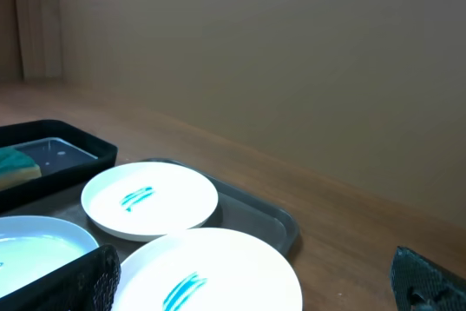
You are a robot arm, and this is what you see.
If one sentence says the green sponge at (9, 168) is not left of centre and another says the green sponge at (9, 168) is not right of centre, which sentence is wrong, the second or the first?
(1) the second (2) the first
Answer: 2
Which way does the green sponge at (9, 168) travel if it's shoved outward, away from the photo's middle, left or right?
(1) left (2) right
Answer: 1
